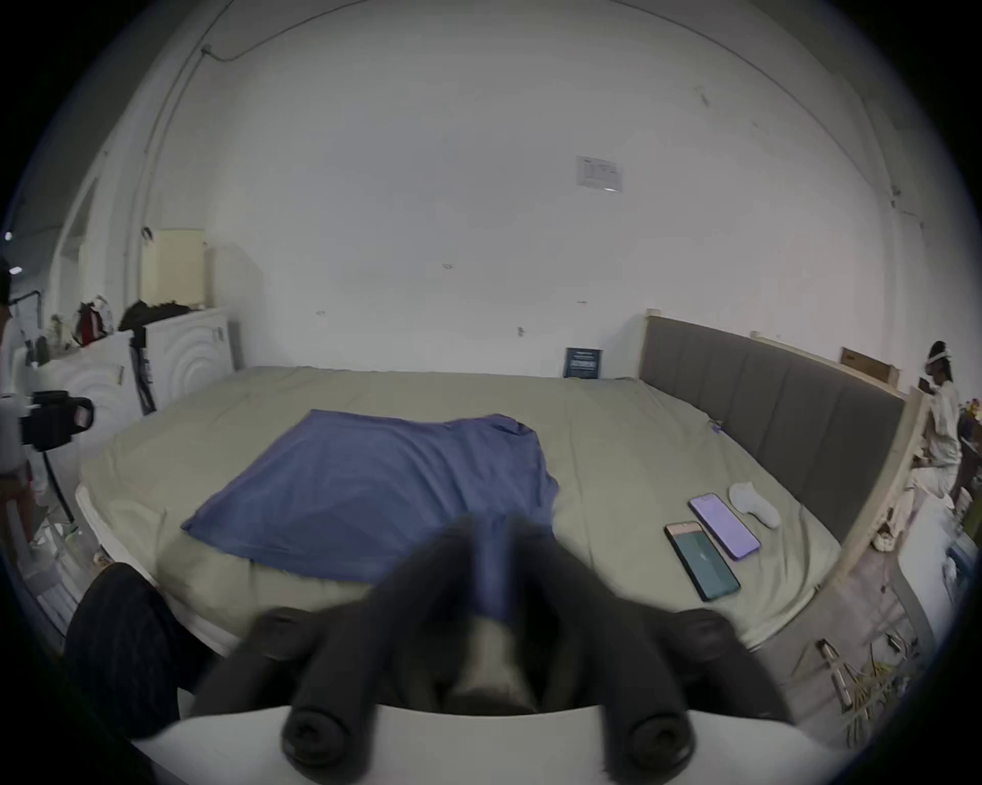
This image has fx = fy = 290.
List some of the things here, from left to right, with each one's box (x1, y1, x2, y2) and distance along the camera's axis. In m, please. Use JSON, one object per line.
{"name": "dark blue box", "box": [564, 348, 601, 379], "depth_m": 1.329}
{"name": "black smartphone", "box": [665, 521, 740, 602], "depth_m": 0.283}

